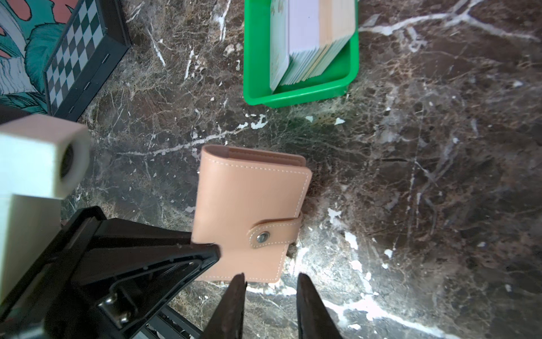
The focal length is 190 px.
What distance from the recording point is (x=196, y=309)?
0.245 meters

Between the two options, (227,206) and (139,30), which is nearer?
(227,206)

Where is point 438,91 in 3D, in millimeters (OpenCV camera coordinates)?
(128, -60, 143)

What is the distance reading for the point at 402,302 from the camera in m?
0.148

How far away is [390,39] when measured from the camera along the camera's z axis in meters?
0.158

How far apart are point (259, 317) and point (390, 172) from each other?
18.8 centimetres

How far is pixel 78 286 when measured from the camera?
0.101m

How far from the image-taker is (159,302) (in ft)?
0.448

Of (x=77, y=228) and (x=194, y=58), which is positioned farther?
(x=194, y=58)

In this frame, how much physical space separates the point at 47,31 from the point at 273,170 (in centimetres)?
69.4

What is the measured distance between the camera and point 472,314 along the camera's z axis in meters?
0.131

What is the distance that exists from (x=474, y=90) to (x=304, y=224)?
0.159 m

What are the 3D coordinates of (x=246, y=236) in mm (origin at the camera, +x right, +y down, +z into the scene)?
(-17, 43, 145)

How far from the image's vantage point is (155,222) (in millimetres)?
289

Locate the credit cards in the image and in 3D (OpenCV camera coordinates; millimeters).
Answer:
[308, 44], at (30, -94, 145)

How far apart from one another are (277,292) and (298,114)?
0.563ft

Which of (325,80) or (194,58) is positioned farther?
(194,58)

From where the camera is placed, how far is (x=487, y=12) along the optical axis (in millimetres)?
133
